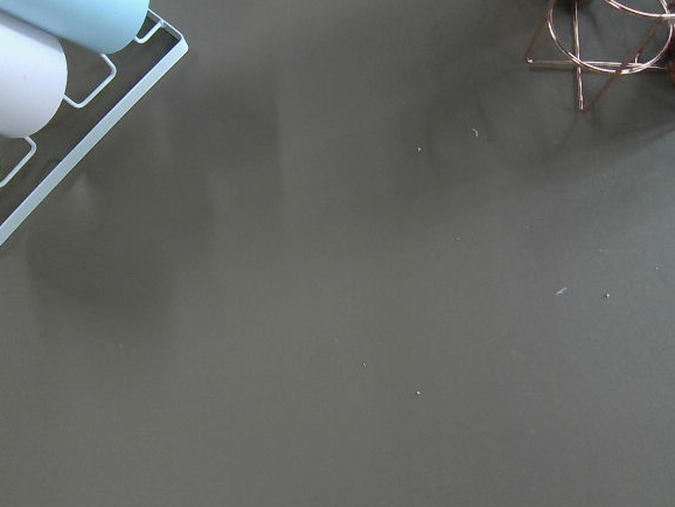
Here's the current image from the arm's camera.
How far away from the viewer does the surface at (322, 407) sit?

380 millimetres.

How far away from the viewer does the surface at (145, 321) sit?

399 millimetres.

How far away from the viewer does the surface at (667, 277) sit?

392 millimetres.

